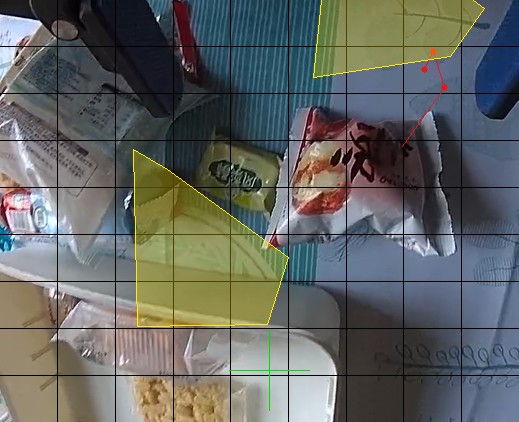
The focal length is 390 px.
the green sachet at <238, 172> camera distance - 254 mm.
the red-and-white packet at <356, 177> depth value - 192 mm.
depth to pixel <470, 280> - 235 mm.
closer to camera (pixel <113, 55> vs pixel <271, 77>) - Pixel <113, 55>.
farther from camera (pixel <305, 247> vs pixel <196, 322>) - Pixel <305, 247>.
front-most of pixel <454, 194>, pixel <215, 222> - Pixel <454, 194>.
